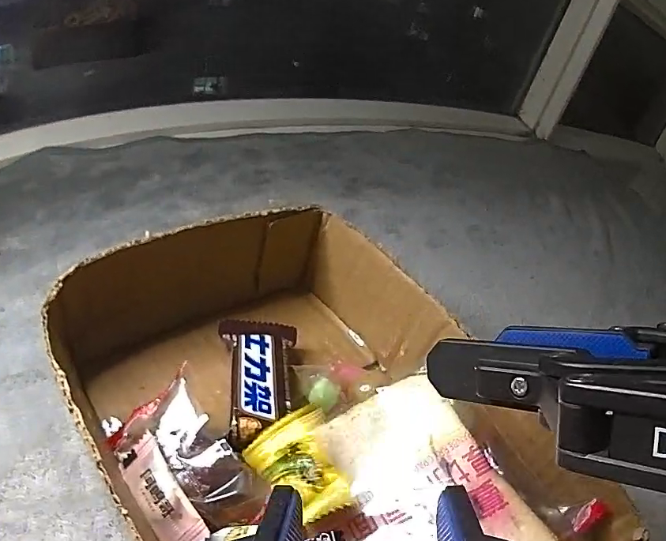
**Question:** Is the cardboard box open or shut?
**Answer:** The cardboard box is open at the top.

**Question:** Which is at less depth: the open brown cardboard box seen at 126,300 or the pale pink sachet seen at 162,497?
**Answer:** pale pink sachet

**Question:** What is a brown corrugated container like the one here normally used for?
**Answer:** Storing or shipping things

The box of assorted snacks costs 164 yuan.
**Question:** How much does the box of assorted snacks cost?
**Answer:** 164 yuan

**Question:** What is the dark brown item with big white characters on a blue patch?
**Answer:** It is a wrapped chocolate bar.

